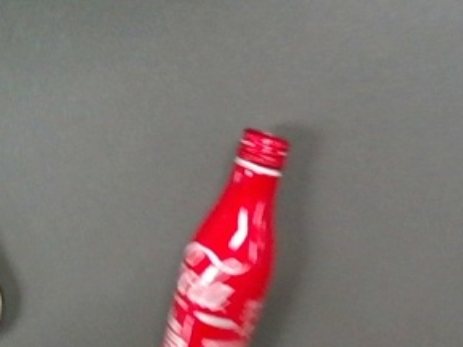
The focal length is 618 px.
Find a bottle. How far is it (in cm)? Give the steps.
Pixel: (221, 285)
Opposite edges: (179, 271), (264, 297)
Size in the image = sqrt((264 - 179)**2 + (297 - 271)**2) = 89 px
True size ~ 5.0 cm
Distance = focal length * true size / size in the image = 618 * 5.0 / 89 = 34.7 cm
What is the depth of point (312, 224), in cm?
39.0
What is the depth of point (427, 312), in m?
0.41
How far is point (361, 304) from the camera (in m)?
0.40
